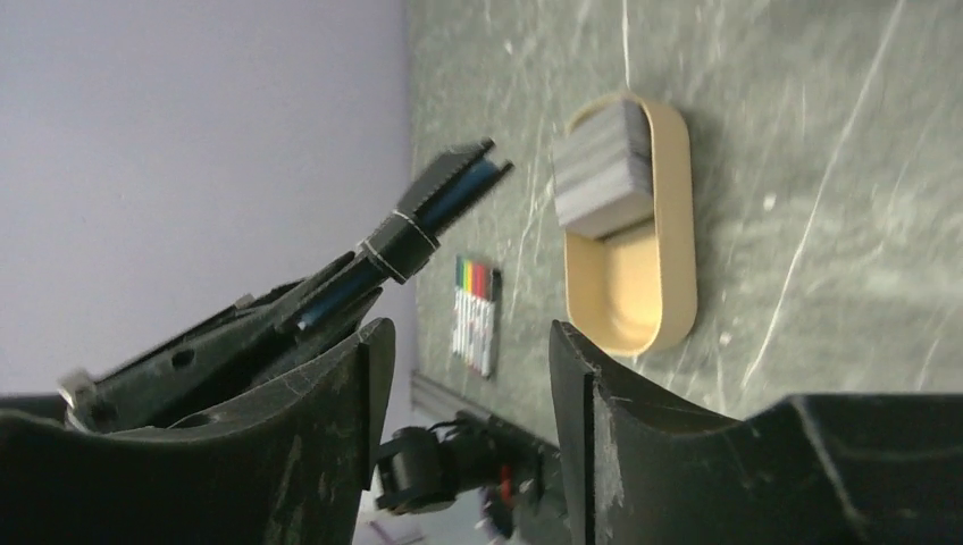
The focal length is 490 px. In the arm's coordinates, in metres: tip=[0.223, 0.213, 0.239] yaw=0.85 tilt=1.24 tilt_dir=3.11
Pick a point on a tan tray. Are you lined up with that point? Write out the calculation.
Tan tray: at (630, 273)
Where the gripper would land if lowered straight down: (867, 294)
Error right in the image: about -0.168 m
Error up in the image: about 0.003 m
Image right, in the arm's axes = (cos(yaw), sin(yaw)) = (cos(0.85), sin(0.85)) = (0.660, 0.751)
Image up, in the arm's axes = (-sin(yaw), cos(yaw)) = (-0.751, 0.660)
Move = error right * image right + error up * image up = -0.168 * (0.660, 0.751) + 0.003 * (-0.751, 0.660) = (-0.113, -0.124) m
Goal = tip + move = (0.223, 0.213) + (-0.113, -0.124) = (0.110, 0.089) m
Distance to move = sqrt((-0.113)^2 + (-0.124)^2) = 0.168 m
Lined up (within 0.02 m)? 0.168 >= 0.02, so no
